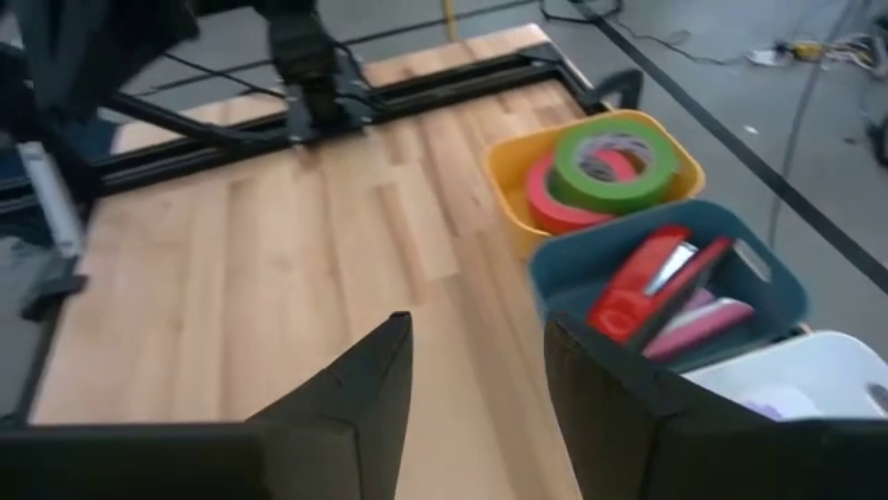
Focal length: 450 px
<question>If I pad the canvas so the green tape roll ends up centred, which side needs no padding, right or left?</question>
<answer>left</answer>
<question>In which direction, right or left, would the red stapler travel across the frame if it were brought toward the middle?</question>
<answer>left</answer>
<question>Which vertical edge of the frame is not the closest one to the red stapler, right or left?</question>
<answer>left</answer>
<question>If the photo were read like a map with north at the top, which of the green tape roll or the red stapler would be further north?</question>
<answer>the green tape roll</answer>
